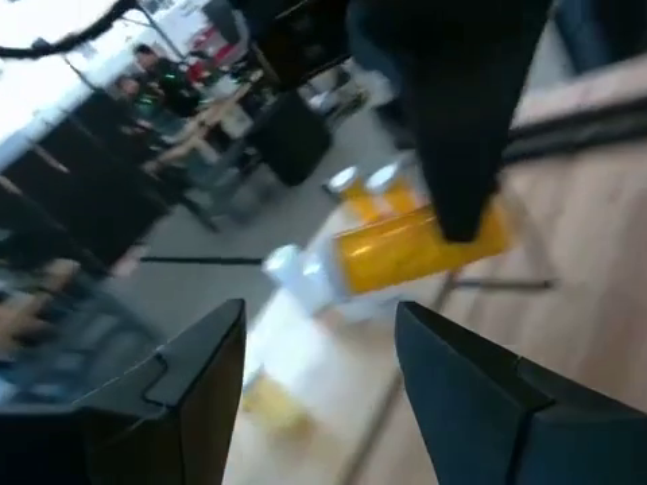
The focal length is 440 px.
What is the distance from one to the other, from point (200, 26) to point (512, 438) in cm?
408.5

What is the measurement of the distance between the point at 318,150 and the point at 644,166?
3.14 meters

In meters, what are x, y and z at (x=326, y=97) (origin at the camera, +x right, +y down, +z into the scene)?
(0.024, -1.416, 4.291)

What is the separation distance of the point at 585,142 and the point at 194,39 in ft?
11.93

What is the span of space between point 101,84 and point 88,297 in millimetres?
1856

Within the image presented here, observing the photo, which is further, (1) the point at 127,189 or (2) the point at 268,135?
(1) the point at 127,189

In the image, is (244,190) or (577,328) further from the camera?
(244,190)

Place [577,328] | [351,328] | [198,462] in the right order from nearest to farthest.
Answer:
[198,462] → [351,328] → [577,328]

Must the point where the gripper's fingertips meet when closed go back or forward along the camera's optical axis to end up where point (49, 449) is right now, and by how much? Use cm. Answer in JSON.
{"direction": "back", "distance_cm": 7.7}

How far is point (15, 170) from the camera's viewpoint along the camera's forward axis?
3.27m

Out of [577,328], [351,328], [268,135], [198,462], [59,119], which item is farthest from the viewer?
[59,119]

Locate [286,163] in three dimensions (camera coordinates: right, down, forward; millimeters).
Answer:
(-291, -606, 3352)

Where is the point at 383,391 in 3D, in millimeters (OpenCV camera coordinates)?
(39, 99, 294)

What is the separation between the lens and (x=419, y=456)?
0.812ft

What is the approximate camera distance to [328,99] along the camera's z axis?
13.937 ft

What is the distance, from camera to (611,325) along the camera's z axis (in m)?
0.40

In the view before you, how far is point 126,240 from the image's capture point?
12.286 feet

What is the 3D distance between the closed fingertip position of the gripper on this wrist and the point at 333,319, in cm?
27.5

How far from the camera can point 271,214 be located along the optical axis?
3.44m

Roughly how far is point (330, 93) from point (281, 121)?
1217 mm

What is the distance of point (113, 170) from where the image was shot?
12.054 feet

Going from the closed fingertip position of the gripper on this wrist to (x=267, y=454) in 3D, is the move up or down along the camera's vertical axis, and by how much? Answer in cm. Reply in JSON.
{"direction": "down", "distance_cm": 13.3}

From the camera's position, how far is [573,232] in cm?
49.7

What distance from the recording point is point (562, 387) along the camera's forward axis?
0.07 m

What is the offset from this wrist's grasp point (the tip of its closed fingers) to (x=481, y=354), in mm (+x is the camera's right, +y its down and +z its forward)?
(26, 0, -32)

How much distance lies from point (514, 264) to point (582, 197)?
0.12 metres

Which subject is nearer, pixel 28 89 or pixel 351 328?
pixel 351 328
